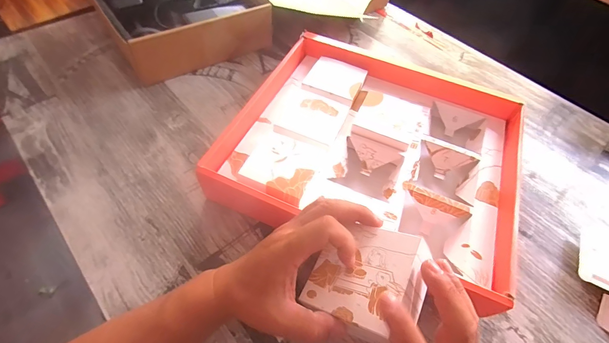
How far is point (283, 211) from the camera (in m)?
0.46
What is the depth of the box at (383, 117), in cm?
50.1
